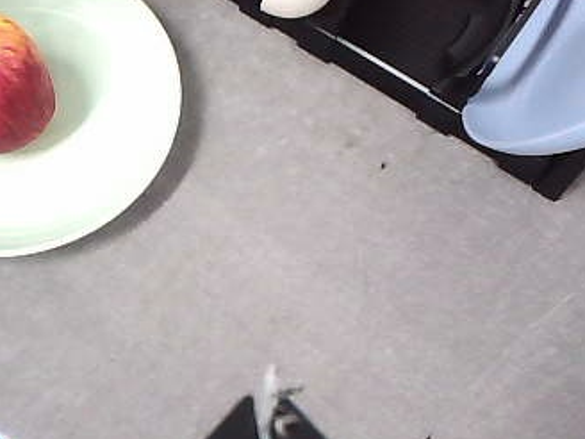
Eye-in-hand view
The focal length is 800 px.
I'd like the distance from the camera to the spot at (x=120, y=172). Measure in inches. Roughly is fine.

19 inches

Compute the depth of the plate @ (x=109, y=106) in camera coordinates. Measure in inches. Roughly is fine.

19 inches

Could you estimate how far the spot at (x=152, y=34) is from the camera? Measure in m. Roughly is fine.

0.50 meters

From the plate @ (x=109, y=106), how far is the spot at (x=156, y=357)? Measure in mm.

159 millimeters

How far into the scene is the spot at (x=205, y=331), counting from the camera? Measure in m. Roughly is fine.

0.45 meters

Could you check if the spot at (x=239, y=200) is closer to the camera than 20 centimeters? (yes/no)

no

